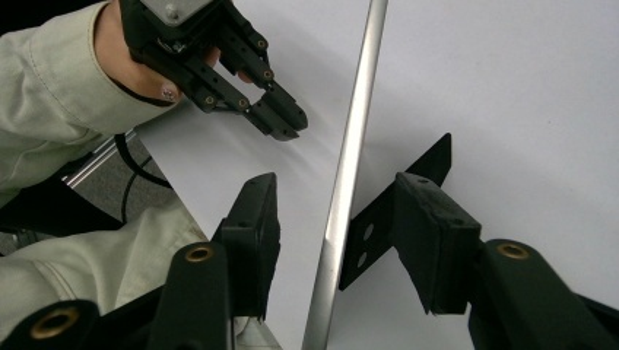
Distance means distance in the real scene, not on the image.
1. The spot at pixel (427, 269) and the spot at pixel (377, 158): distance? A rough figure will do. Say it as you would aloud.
nineteen centimetres
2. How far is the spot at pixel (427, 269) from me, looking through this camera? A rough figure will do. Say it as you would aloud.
eight centimetres
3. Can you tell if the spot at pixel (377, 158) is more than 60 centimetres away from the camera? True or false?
false
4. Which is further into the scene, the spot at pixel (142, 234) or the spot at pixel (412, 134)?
the spot at pixel (142, 234)
